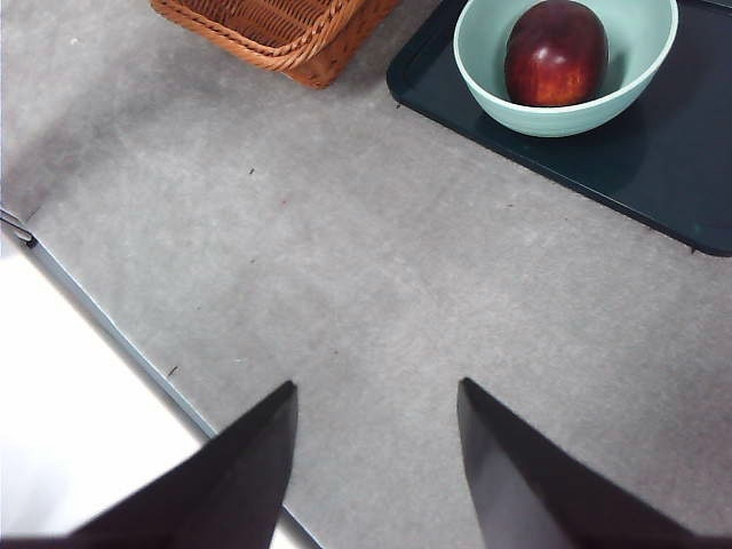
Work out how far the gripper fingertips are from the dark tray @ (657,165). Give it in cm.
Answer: The gap is 26.4 centimetres.
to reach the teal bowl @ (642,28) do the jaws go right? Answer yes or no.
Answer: yes
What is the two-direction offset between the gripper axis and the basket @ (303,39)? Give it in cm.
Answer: The gripper should go 4.8 centimetres to the left and 9.2 centimetres up.
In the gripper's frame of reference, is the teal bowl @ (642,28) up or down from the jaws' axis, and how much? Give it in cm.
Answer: Shift 9.6 centimetres up.
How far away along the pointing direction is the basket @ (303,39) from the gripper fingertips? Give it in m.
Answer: Close to 0.274 metres.
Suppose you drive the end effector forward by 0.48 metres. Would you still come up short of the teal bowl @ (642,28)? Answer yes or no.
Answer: no
